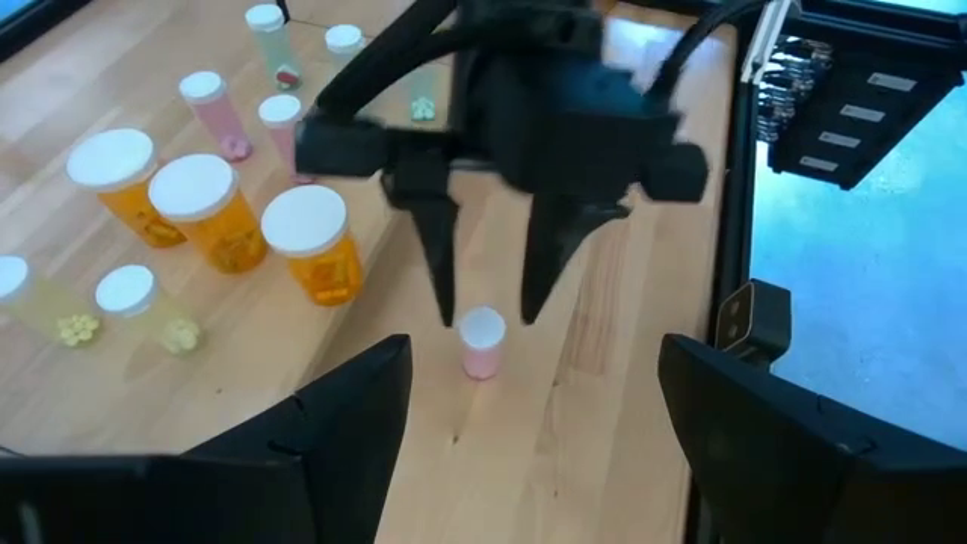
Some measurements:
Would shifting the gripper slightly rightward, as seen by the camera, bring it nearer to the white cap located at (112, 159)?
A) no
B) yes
A
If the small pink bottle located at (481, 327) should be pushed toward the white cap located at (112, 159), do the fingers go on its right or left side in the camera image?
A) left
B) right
B
